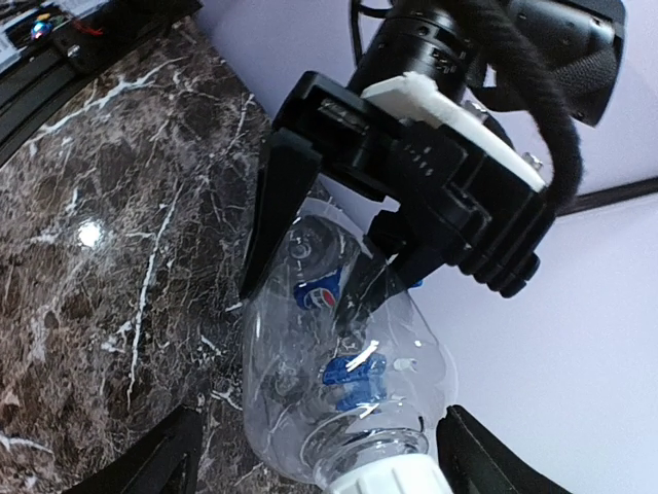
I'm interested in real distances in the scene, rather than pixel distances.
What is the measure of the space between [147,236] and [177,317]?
0.101 meters

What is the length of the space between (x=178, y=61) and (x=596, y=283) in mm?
857

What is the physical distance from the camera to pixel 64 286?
277mm

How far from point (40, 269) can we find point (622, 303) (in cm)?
88.7

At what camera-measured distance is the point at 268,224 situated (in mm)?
143

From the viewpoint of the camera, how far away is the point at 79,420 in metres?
0.256

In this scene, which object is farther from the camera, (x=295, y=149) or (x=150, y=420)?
(x=150, y=420)

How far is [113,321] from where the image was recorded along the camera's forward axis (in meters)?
0.316

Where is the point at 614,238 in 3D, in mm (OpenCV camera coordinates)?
(641, -21, 581)

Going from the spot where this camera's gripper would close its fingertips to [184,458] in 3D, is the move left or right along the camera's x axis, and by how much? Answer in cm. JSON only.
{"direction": "left", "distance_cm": 3.8}

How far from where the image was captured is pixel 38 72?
0.872 feet

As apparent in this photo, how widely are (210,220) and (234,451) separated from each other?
1.021 ft

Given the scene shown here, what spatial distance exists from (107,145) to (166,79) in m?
0.150

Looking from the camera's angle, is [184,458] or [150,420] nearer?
[184,458]

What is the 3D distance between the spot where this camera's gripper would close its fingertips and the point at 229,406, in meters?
0.377

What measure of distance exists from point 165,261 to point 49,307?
0.151 m

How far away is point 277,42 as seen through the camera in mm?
553

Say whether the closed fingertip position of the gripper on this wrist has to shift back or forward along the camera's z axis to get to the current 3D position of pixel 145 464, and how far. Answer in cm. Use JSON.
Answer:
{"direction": "back", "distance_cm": 3.3}

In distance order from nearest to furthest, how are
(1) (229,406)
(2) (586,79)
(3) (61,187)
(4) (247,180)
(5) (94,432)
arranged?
(2) (586,79) < (5) (94,432) < (3) (61,187) < (1) (229,406) < (4) (247,180)

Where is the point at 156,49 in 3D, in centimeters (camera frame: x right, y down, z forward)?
(-23.5, -28.6, 41.7)

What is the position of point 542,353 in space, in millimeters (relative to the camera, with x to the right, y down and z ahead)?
(420, 198, 554)

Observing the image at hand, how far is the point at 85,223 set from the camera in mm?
308

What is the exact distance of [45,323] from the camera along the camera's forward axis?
0.831ft

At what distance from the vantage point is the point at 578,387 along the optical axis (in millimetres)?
474

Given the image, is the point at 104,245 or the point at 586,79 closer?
the point at 586,79

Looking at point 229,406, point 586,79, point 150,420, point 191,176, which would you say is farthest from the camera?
point 191,176

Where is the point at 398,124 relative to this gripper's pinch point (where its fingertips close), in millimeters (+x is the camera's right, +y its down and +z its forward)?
(31, -101, 37)
